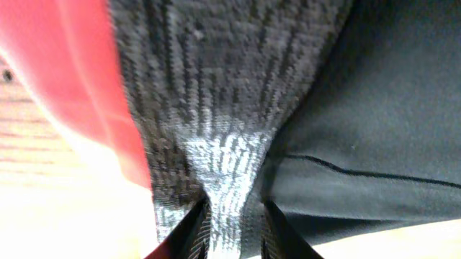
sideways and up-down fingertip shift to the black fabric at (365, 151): right 4.5 cm, then up 3.2 cm
